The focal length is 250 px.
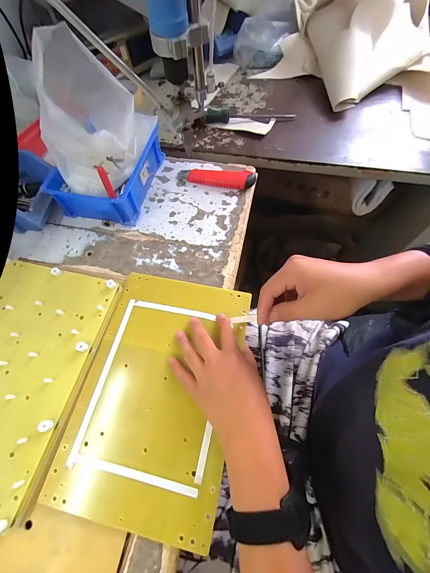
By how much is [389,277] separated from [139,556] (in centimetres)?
38.5

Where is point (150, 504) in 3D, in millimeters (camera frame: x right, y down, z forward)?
(-70, 236, 272)

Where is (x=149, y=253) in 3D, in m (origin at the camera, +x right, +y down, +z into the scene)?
(-0.110, -0.055, 0.418)

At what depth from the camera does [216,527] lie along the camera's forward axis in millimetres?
366

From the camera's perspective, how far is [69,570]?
25.8 centimetres

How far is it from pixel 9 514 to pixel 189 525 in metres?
0.192

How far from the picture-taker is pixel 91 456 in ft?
0.969

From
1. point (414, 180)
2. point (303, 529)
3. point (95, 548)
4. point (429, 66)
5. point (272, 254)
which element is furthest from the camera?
point (272, 254)

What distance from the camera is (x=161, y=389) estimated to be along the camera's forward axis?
12.79 inches

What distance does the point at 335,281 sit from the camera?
0.252m

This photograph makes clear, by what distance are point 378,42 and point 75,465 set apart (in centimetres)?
96.7

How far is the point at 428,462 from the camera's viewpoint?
20.2 centimetres

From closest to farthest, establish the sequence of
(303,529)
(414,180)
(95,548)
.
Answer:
1. (303,529)
2. (95,548)
3. (414,180)

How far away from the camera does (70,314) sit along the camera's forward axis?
35.6 cm

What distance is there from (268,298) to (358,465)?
0.639ft

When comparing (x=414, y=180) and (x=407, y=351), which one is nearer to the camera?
(x=407, y=351)

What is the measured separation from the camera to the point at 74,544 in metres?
0.266

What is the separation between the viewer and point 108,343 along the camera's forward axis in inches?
13.95

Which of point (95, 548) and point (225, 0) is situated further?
point (225, 0)

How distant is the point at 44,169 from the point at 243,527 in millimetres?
575

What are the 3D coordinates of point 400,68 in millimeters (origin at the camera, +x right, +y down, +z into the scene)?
(420, -494, 570)

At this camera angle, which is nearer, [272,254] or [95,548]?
[95,548]

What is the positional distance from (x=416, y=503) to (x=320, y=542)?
20.6 centimetres
